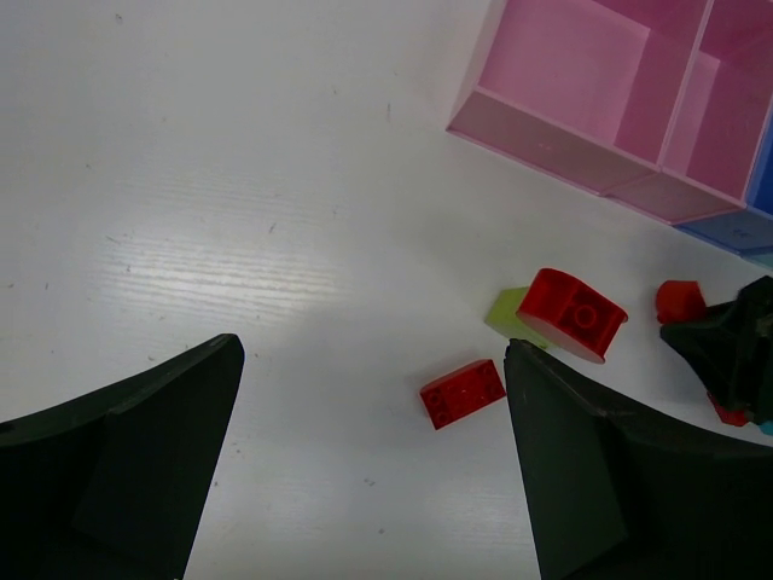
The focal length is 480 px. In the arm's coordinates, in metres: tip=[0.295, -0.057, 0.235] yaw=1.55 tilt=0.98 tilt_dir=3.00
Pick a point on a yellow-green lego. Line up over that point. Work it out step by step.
Yellow-green lego: pixel (503, 319)
Going straight down, the gripper lands at: (329, 338)
Error right in the image ≈ 0.128 m
Error up in the image ≈ 0.015 m
Image right, in the arm's axes = (cos(yaw), sin(yaw)) = (cos(1.55), sin(1.55)) = (0.021, 1.000)
Image up, in the arm's axes = (-sin(yaw), cos(yaw)) = (-1.000, 0.021)
Move = error right · image right + error up · image up = 0.128 · (0.021, 1.000) + 0.015 · (-1.000, 0.021) = (-0.012, 0.128) m
Goal = tip + move = (0.295, -0.057) + (-0.012, 0.128) = (0.283, 0.071) m
Length of the move = √((-0.012)² + 0.128²) = 0.129 m
Lined up before the move (within 0.02 m)? 0.129 ≥ 0.02, so no
